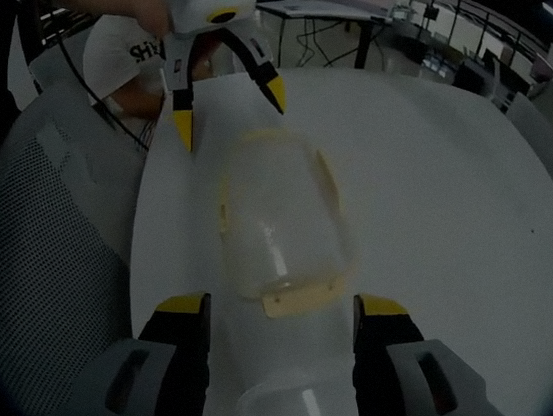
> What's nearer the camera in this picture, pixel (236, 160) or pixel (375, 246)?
pixel (375, 246)
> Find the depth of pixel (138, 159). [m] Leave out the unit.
0.243
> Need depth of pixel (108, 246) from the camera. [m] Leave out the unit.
0.178
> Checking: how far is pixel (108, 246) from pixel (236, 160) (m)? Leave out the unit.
0.175
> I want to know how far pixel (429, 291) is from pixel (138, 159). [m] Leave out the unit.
0.368
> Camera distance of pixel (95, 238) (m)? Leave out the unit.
0.164
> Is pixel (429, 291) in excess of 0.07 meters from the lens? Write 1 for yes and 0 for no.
1
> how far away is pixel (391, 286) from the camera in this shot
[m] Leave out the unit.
0.161
